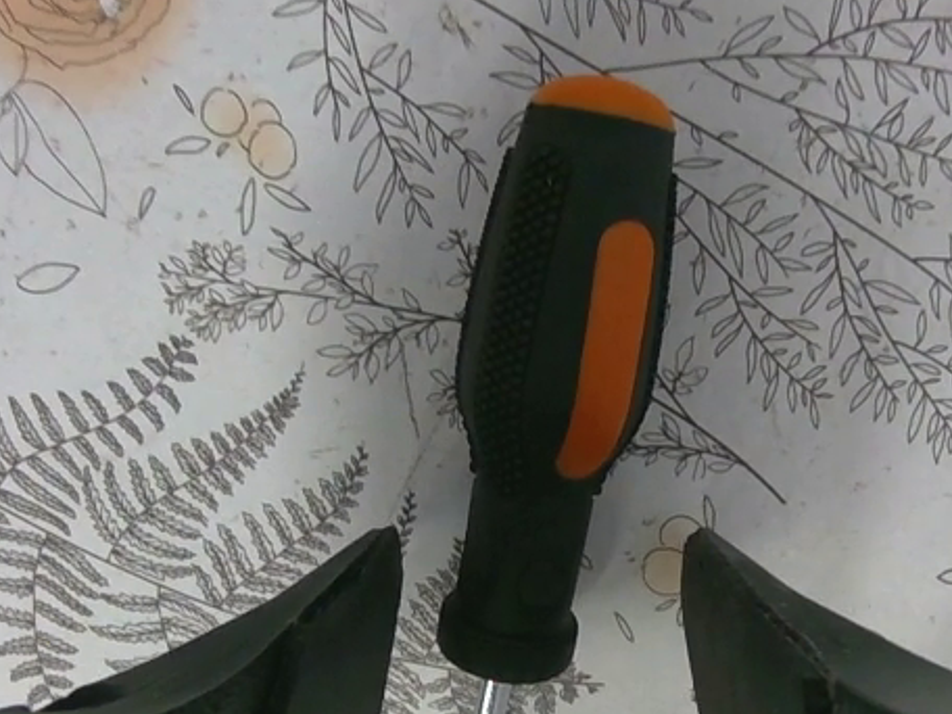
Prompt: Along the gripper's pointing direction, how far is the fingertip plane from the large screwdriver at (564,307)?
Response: Roughly 0.8 centimetres

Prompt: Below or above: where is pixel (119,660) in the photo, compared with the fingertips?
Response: Below

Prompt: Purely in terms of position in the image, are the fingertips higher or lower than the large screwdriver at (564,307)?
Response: Lower

